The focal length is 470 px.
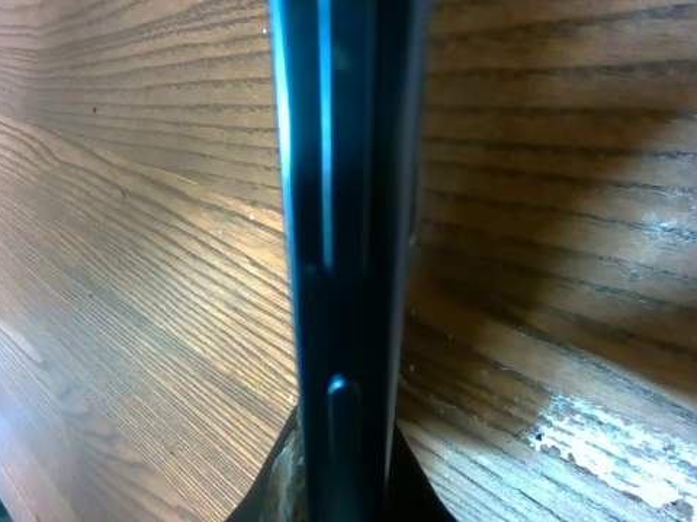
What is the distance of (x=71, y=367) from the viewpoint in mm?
299

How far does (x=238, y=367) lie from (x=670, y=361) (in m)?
0.143

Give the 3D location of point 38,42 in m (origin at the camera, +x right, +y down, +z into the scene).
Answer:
(-0.159, -0.113, 0.243)

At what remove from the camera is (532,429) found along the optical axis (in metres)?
0.112

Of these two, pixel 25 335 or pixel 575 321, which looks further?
pixel 25 335

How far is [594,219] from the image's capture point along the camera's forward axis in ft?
0.311

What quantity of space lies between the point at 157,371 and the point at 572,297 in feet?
0.638

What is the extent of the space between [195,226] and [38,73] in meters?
0.150

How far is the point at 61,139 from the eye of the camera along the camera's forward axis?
0.247m

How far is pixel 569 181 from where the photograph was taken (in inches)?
3.80

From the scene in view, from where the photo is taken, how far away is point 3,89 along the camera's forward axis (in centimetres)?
28.5

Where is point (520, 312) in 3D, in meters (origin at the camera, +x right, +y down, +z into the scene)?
(0.040, 0.012, 0.109)

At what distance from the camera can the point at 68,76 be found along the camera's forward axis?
0.749 ft

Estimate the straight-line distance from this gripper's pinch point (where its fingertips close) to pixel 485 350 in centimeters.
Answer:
4.0

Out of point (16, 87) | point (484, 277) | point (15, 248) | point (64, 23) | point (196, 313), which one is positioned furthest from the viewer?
point (15, 248)

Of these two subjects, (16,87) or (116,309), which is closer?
(116,309)

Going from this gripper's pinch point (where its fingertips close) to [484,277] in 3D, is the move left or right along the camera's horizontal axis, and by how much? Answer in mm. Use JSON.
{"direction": "right", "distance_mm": 31}

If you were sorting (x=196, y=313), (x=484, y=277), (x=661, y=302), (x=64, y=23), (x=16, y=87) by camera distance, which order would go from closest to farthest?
(x=661, y=302) → (x=484, y=277) → (x=196, y=313) → (x=64, y=23) → (x=16, y=87)

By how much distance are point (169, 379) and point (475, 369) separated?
0.157 m

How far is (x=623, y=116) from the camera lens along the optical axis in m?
0.088

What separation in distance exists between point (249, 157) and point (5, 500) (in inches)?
21.67

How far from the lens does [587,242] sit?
9.7 cm

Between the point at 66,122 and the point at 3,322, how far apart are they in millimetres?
224

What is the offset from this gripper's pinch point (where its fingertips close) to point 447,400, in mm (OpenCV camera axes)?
(25, 3, 31)

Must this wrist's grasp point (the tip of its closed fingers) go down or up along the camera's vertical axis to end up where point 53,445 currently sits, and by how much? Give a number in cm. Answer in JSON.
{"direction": "down", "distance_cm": 10.4}

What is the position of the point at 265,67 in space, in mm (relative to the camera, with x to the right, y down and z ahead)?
(-26, -60, 146)
